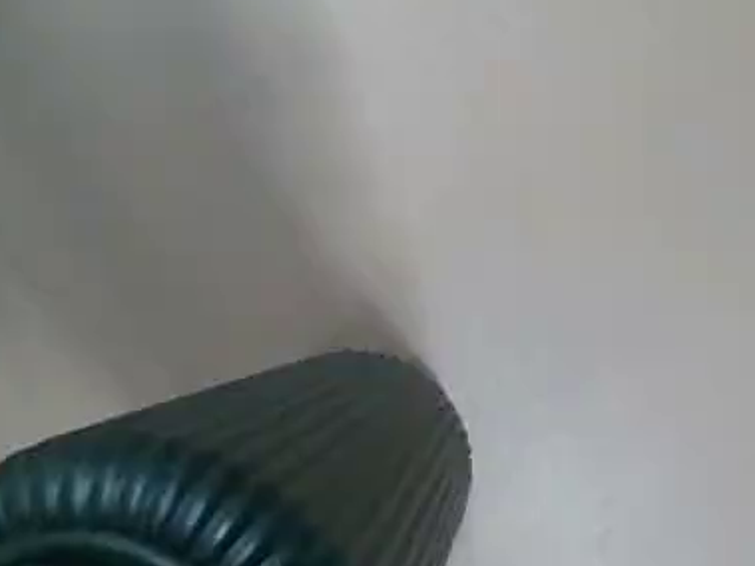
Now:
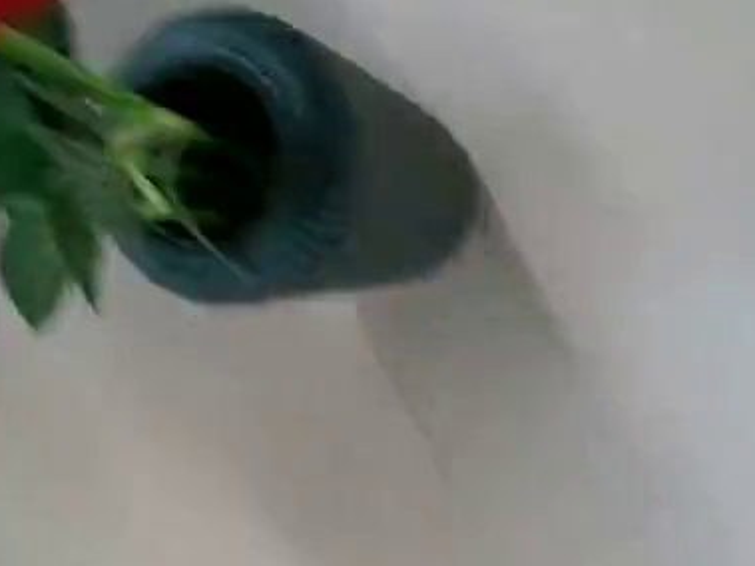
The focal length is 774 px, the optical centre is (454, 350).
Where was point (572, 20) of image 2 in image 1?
[659, 363]
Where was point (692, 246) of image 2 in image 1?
out of view
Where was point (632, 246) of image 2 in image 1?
out of view
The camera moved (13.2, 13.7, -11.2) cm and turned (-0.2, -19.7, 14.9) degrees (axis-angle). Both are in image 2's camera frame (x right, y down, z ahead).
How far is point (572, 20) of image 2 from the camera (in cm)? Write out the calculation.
Match in image 1: (659, 363)
Lens distortion: small
Without the rotation = (659, 363) rotated by (0.2, 19.7, -14.9) degrees = (978, 261)
Shift in x = 978 − 572 = 406 px
Pixels from centre = 978 − 454 = 524 px
Depth = (focal length × move right − pixels from centre × move ahead) ÷ shift = (774 × 13.2 − 524 × (-11.2)) ÷ 406 = (10216.8 − (-5868.8)) ÷ 406 = 16085.6 ÷ 406 = 39.6 cm
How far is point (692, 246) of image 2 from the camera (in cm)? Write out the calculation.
Match in image 1: out of view, so can't triangulate
Estimated depth ≈ 39.8 cm
